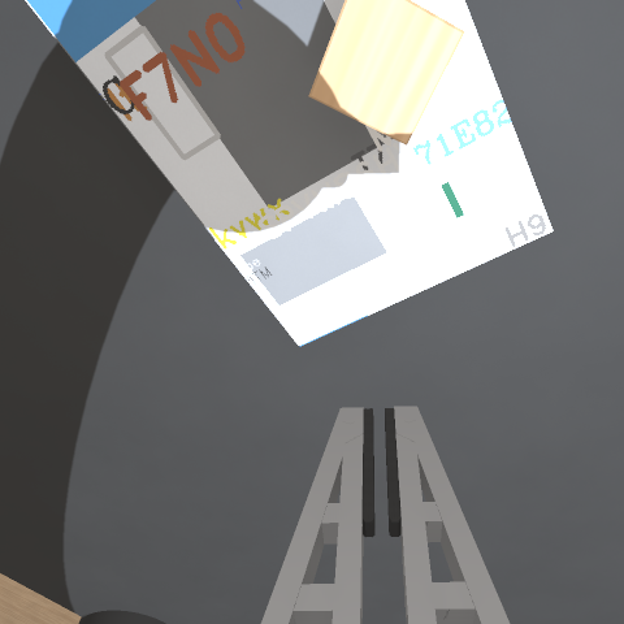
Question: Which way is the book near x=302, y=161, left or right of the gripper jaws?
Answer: left

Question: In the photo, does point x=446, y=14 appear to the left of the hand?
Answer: no

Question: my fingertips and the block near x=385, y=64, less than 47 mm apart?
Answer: no

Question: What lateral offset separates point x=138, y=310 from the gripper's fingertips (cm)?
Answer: left 11.7

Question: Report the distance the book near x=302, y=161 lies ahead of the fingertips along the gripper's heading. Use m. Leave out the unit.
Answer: 0.116

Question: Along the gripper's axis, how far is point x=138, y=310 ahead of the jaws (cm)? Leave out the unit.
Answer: 14.5

